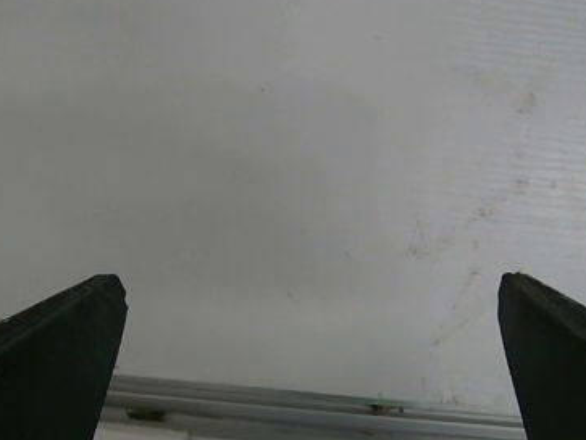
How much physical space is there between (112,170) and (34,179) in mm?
38

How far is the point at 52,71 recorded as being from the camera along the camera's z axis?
0.869 feet

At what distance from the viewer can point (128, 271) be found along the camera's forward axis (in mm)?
306

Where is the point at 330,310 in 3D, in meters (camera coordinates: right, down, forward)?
(0.018, 0.043, 0.301)

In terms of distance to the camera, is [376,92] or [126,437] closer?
[376,92]

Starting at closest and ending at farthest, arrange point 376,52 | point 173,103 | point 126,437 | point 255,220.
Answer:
1. point 376,52
2. point 173,103
3. point 255,220
4. point 126,437

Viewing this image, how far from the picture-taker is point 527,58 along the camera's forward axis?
0.772 feet

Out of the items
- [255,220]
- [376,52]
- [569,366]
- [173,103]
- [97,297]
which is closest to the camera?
[569,366]

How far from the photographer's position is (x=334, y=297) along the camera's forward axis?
29.7cm

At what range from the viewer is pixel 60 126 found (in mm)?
276

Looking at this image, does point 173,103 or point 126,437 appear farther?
point 126,437

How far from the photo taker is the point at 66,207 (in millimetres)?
294

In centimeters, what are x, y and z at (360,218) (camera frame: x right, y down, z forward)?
(3.0, -0.1, 27.6)

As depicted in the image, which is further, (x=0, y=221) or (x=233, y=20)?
(x=0, y=221)

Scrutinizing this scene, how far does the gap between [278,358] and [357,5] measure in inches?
6.88

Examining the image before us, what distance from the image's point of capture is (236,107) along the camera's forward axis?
0.855 ft

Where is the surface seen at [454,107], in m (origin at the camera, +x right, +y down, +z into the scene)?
(0.064, -0.045, 0.248)

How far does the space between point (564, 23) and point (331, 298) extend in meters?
0.154

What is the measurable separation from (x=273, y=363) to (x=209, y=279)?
0.186ft

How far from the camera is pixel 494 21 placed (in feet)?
0.757

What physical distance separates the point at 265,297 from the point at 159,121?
9.5cm

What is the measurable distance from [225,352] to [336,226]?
9.3 cm

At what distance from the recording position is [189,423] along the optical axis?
13.83 inches
